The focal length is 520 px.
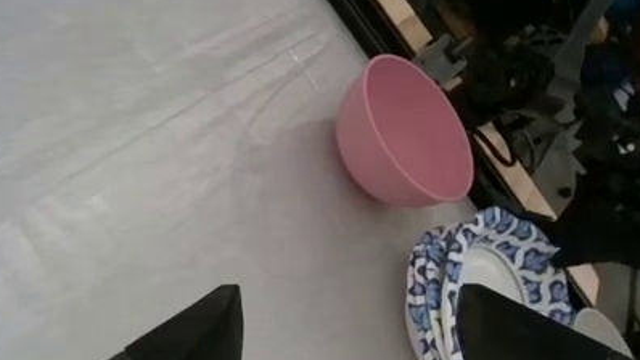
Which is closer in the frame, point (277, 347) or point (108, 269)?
point (108, 269)

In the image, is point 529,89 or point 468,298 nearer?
point 468,298

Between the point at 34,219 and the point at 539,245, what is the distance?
0.436 metres

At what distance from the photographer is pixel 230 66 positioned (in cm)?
45.3

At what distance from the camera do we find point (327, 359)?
1.261ft

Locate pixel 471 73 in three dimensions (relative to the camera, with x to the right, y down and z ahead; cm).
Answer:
(17.3, -12.1, 61.1)

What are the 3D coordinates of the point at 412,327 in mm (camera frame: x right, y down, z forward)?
(74, 118, 411)

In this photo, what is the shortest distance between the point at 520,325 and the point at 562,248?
1.523 ft

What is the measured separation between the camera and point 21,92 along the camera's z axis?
315 millimetres

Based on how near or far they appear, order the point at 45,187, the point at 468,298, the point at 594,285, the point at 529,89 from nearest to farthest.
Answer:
the point at 468,298 → the point at 45,187 → the point at 529,89 → the point at 594,285

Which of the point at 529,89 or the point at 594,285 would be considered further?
the point at 594,285

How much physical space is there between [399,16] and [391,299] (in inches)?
15.19

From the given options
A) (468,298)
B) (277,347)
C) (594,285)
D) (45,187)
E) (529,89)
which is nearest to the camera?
(468,298)

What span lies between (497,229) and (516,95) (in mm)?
158

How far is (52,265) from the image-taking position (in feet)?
0.921

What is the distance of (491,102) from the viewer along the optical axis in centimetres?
58.6

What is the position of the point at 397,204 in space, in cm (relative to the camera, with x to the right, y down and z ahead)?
(7.1, 2.3, 47.7)

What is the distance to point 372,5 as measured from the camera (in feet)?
2.090

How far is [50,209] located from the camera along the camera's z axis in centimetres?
29.4

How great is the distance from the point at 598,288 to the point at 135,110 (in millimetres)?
677

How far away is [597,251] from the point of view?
47.8cm

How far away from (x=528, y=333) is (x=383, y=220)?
1.406ft

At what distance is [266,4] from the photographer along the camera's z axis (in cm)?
52.6
